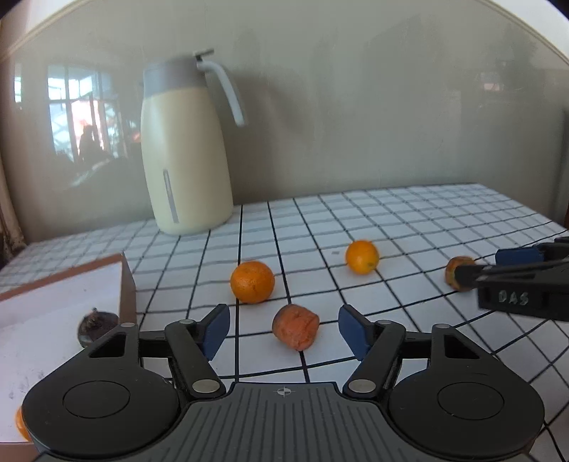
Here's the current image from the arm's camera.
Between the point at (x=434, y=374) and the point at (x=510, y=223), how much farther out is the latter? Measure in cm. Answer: 26.9 centimeters
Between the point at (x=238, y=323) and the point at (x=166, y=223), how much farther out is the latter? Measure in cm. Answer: 15.8 centimeters
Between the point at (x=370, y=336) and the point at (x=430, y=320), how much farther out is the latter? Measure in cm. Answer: 9.7 centimeters
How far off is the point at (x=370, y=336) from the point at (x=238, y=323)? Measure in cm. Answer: 14.4 centimeters
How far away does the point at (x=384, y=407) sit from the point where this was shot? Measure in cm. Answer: 5.3 centimeters
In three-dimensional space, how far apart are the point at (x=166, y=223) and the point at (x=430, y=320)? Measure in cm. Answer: 36.2 centimeters
